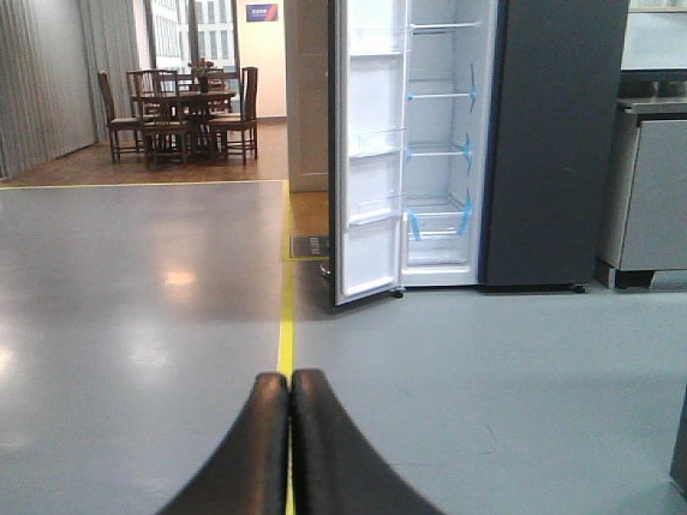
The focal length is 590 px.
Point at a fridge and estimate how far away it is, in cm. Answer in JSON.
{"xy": [431, 119], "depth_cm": 292.9}
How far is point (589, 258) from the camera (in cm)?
259.9
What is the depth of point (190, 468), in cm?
155.3
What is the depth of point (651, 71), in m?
2.61
